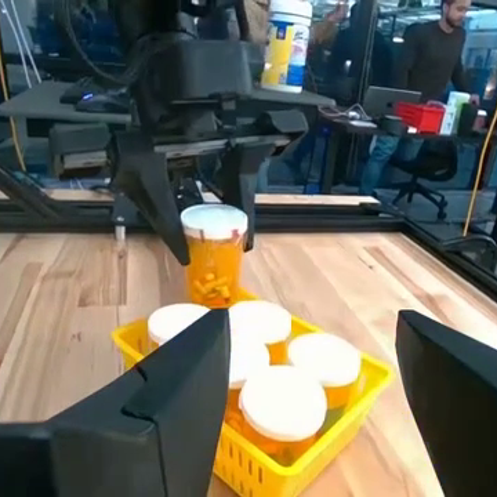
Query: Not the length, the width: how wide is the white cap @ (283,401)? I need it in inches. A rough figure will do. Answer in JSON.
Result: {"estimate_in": 2}
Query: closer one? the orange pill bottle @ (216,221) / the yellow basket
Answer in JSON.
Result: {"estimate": "yellow basket"}
